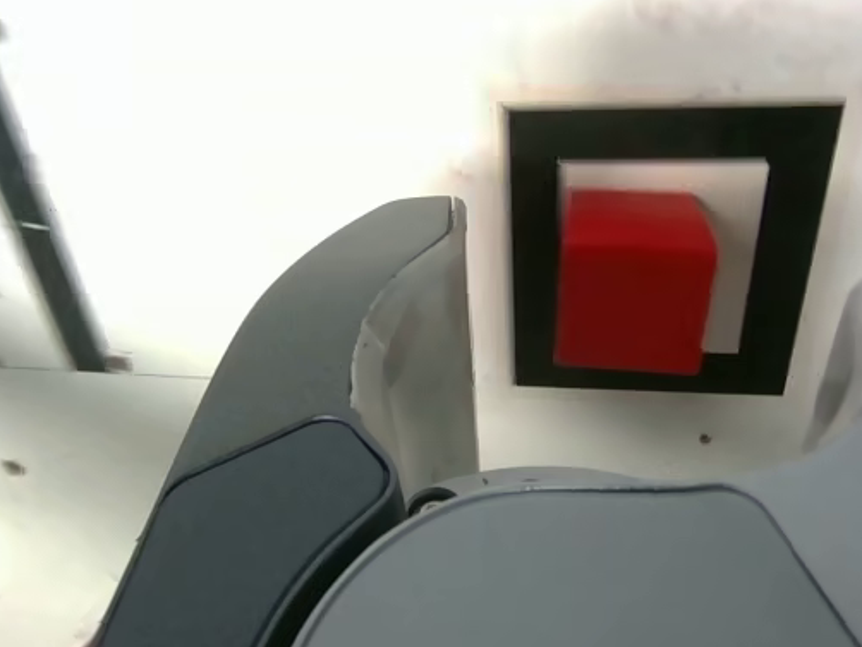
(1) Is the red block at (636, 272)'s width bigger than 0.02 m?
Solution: yes
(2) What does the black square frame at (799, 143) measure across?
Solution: about 0.10 m
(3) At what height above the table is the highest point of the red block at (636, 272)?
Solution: about 0.04 m
